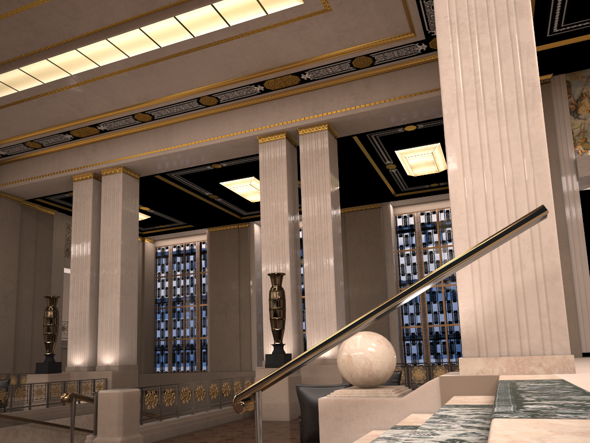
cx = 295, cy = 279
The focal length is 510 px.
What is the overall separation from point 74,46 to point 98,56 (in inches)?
18.7

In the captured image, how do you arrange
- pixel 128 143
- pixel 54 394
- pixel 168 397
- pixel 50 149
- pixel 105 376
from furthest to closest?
1. pixel 50 149
2. pixel 128 143
3. pixel 105 376
4. pixel 54 394
5. pixel 168 397

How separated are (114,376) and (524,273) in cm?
1115

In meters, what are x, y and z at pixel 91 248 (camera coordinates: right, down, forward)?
(-5.50, -0.85, 13.70)

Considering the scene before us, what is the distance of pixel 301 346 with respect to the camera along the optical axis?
11.6 m

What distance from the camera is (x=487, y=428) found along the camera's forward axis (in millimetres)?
2047

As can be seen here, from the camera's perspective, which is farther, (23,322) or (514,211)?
(23,322)

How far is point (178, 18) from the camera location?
9.25 metres

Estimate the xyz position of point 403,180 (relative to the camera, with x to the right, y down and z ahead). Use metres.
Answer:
(3.40, -3.12, 15.91)

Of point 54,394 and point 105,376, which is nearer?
point 54,394

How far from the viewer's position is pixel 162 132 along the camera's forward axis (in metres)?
13.0

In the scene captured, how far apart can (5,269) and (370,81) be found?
11.8 m

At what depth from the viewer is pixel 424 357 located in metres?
17.1

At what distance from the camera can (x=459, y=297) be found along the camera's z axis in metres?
3.75

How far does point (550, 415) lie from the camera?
131 centimetres

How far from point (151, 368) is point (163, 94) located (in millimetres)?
12531

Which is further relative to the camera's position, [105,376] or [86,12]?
[105,376]

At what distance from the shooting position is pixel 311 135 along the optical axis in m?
11.6

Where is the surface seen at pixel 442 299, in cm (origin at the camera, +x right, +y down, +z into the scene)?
(500, 67, 1717)

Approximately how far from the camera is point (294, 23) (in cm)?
950

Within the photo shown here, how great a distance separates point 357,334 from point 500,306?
1.17 m

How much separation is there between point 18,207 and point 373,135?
1112 centimetres

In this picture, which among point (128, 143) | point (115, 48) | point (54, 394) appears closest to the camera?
point (115, 48)
